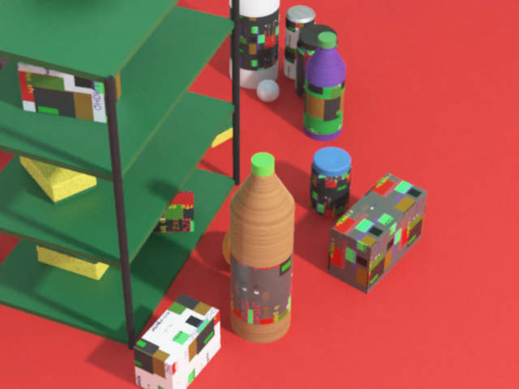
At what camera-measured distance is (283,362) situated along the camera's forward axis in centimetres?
178.1

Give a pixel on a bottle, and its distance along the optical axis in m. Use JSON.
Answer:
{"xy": [324, 91], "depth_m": 2.082}

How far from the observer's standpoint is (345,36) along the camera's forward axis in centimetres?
239.3

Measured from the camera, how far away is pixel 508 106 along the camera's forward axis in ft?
7.323

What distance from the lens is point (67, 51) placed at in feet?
4.987

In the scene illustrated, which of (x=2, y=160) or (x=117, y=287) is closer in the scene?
(x=117, y=287)

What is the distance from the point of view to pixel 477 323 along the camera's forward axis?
1.840m

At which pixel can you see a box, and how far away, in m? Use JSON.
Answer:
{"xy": [178, 345], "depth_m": 1.698}

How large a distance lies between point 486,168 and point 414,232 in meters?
0.240

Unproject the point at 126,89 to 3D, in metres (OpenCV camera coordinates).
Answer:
(-0.183, -0.145, 1.723)

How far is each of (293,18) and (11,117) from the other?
2.253ft

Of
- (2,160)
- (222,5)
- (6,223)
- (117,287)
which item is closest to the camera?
(6,223)

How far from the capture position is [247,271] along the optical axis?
1.716m

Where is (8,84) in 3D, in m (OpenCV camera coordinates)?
(-0.348, -0.152, 1.729)

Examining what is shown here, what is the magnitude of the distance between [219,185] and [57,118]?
438 millimetres

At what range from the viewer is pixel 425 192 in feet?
6.261

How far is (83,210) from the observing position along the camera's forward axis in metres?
1.770

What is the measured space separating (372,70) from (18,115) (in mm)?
836

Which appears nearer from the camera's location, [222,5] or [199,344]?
[199,344]
